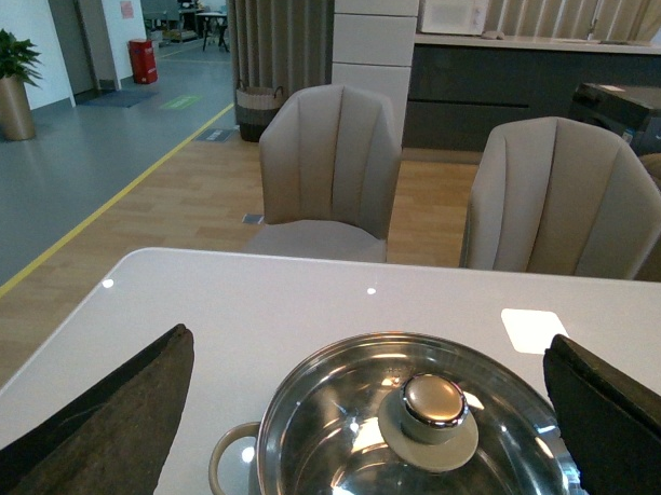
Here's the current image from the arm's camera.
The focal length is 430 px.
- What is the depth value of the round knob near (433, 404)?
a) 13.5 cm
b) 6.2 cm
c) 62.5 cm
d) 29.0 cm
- d) 29.0 cm
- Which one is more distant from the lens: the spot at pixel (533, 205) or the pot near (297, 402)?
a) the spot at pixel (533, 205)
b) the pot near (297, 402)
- a) the spot at pixel (533, 205)
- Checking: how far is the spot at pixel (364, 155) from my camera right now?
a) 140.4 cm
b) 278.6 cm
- a) 140.4 cm
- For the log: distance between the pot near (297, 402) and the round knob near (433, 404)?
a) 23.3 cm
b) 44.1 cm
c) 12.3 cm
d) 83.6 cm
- c) 12.3 cm
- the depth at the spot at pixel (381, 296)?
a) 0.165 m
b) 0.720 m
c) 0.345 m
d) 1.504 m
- b) 0.720 m
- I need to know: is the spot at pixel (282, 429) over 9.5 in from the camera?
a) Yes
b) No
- a) Yes
